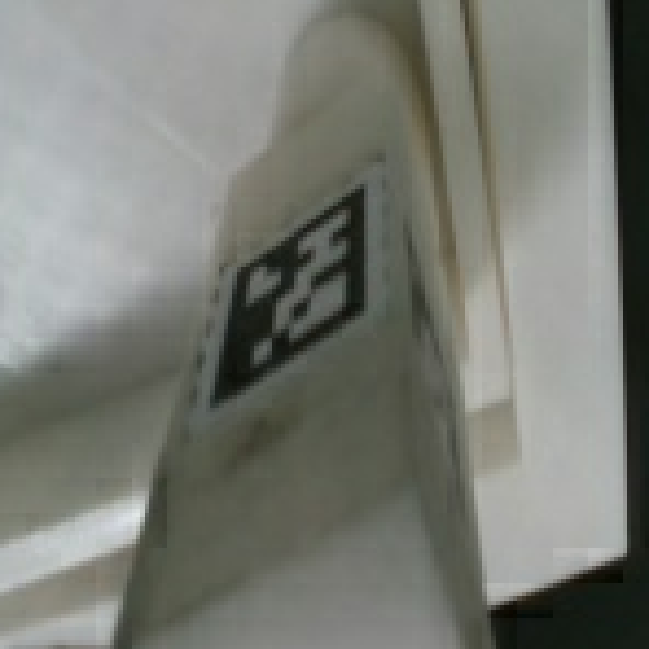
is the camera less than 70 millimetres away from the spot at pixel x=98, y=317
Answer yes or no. No.
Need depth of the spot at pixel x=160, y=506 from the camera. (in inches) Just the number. 2.9
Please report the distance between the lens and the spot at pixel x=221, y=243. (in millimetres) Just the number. 110
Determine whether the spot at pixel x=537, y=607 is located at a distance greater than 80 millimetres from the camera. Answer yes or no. Yes.
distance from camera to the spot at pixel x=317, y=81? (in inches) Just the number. 5.1
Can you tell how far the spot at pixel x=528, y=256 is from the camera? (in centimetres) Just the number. 12.1
